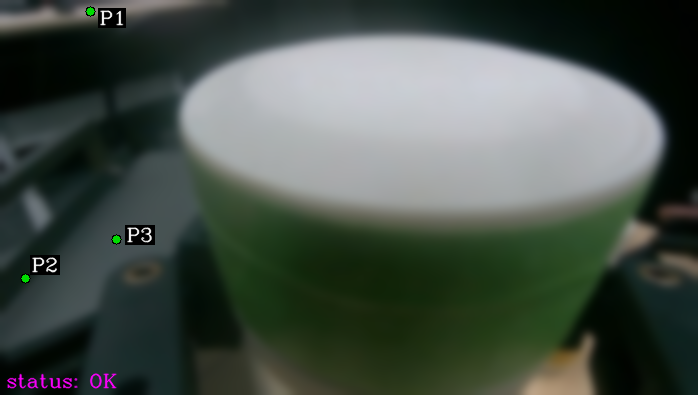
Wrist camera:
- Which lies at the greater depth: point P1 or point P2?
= point P1
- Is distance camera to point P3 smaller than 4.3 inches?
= no
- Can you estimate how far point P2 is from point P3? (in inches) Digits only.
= 1.6
